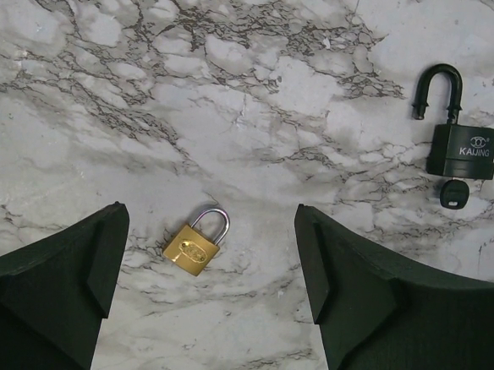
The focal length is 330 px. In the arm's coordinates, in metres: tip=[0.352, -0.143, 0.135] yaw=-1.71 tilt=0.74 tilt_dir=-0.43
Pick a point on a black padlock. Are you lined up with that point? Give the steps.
Black padlock: at (463, 149)
Going straight down, the gripper lands at: (179, 170)
Error right in the image ≈ 0.250 m
Error up in the image ≈ 0.014 m
Image right, in the arm's axes = (cos(yaw), sin(yaw)) = (cos(-1.71), sin(-1.71)) = (-0.139, -0.990)
Image up, in the arm's axes = (-sin(yaw), cos(yaw)) = (0.990, -0.139)
Move = error right · image right + error up · image up = 0.250 · (-0.139, -0.990) + 0.014 · (0.990, -0.139) = (-0.021, -0.249) m
Goal = tip + move = (0.352, -0.143) + (-0.021, -0.249) = (0.331, -0.392) m
Distance to move = √((-0.021)² + (-0.249)²) = 0.250 m
Lined up (within 0.02 m)? 0.250 ≥ 0.02, so no
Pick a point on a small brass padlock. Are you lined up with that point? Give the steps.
Small brass padlock: at (190, 251)
Going straight down, the gripper lands at: (179, 170)
Error right in the image ≈ 0.006 m
Error up in the image ≈ -0.064 m
Image right, in the arm's axes = (cos(yaw), sin(yaw)) = (cos(-1.71), sin(-1.71)) = (-0.139, -0.990)
Image up, in the arm's axes = (-sin(yaw), cos(yaw)) = (0.990, -0.139)
Move = error right · image right + error up · image up = 0.006 · (-0.139, -0.990) + (-0.064) · (0.990, -0.139) = (-0.064, 0.003) m
Goal = tip + move = (0.352, -0.143) + (-0.064, 0.003) = (0.288, -0.140) m
Distance to move = √((-0.064)² + 0.003²) = 0.064 m
Lined up (within 0.02 m)? 0.064 ≥ 0.02, so no
